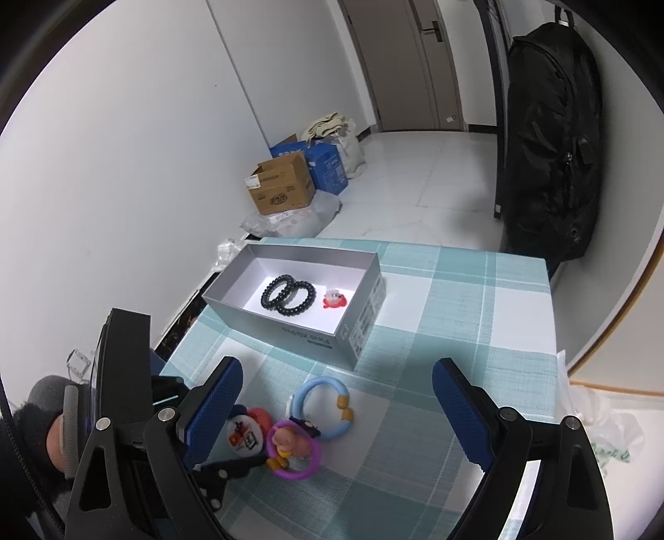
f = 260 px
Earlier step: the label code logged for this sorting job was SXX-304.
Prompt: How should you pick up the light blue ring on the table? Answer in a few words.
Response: Grip its rim gently, avoiding neighbouring items.

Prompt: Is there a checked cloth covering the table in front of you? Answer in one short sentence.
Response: Yes, a checked cloth covers the table.

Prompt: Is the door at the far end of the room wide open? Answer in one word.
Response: No

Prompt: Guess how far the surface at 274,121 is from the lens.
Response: Depth: 1187 millimeters.

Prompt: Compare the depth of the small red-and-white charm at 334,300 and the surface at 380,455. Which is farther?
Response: The small red-and-white charm at 334,300 is the more distant one.

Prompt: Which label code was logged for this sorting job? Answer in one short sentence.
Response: The logged label code was SXX-304.

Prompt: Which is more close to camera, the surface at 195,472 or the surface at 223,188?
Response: Closer: the surface at 195,472

